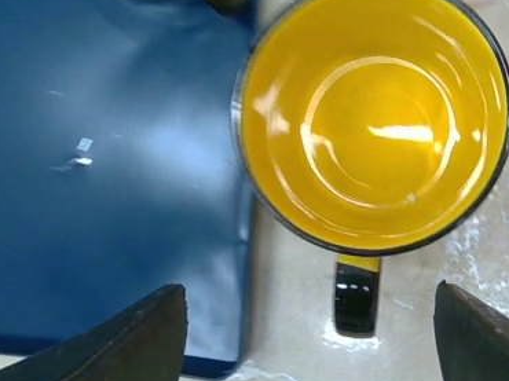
Operator: distance left right from fingers to the mug at (374, 112)? Round it. Tell me briefly.
Robot: Approximately 1 in to the right.
Operator: remaining end effector advance to the blue tray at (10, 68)? Round it. Tell me briefly.
Robot: 6 in ahead.
Operator: To get my fingers lined up with the blue tray, which way and how far do I move sideways? Round it. Tell me briefly.
Robot: 6 in to the left.
Operator: find the forward offset of the mug at (374, 112) from the fingertips along the gripper's axis
Round it. Answer in a sentence.
Robot: That'd be 4 in.
Operator: need to line the fingers up with the handle at (355, 288), which way, left or right? Tell me briefly.
Robot: Right!
